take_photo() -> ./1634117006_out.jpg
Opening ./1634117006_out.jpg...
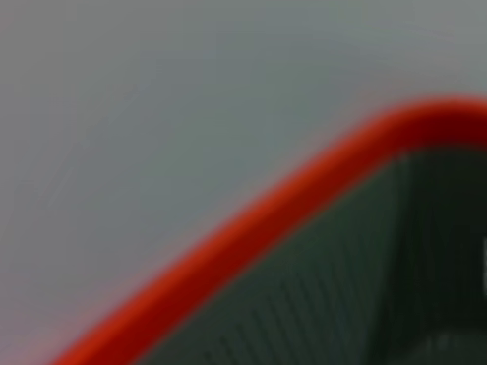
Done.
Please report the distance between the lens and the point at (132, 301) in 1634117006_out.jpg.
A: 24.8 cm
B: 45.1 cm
A
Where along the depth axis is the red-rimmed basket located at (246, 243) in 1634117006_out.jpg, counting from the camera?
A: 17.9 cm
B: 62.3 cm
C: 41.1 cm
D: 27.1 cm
D
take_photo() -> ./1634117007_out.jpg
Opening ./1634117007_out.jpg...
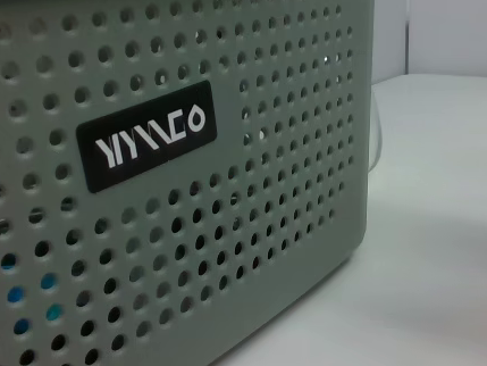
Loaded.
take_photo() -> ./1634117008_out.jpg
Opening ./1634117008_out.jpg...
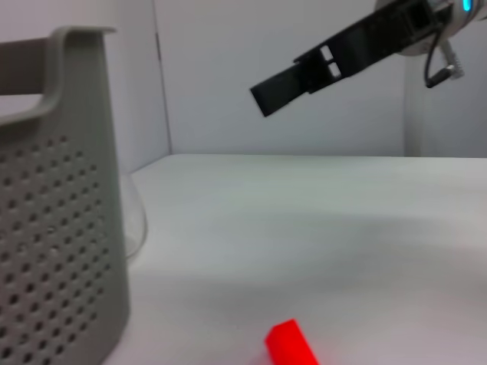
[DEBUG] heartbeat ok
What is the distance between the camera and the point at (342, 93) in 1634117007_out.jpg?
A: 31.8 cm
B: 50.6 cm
A
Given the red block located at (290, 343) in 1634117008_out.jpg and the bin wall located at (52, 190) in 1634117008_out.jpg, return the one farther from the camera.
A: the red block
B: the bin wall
A
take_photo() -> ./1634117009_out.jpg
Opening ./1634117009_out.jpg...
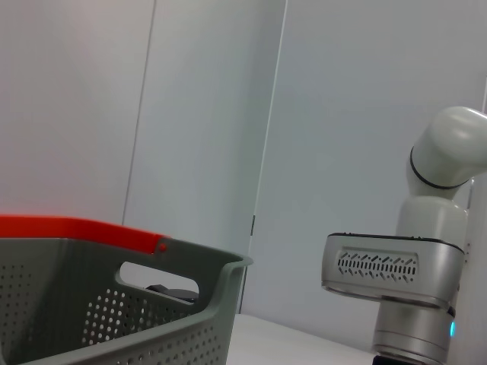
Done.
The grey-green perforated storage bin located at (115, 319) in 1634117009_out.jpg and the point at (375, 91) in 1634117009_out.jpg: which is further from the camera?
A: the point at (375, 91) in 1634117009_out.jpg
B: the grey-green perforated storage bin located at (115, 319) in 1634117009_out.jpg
A
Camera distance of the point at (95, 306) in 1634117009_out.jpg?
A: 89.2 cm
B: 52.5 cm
B
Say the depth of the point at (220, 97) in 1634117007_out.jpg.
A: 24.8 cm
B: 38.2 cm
A
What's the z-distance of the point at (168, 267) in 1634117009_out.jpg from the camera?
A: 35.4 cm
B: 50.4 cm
B
